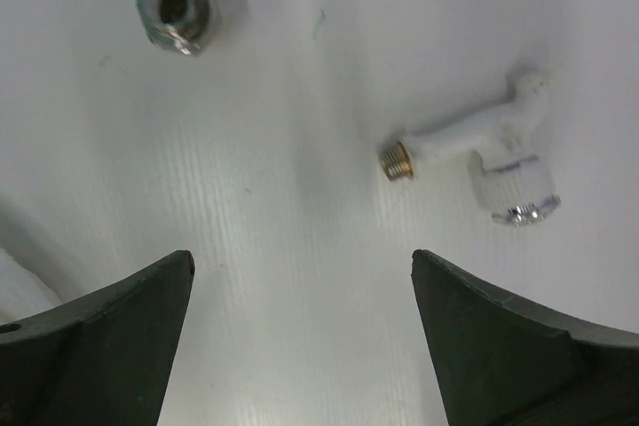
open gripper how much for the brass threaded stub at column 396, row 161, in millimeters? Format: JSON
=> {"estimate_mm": 17}
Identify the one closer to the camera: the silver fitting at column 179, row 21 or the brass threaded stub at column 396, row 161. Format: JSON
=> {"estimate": "silver fitting"}
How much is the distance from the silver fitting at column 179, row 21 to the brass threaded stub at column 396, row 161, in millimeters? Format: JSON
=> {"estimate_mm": 138}
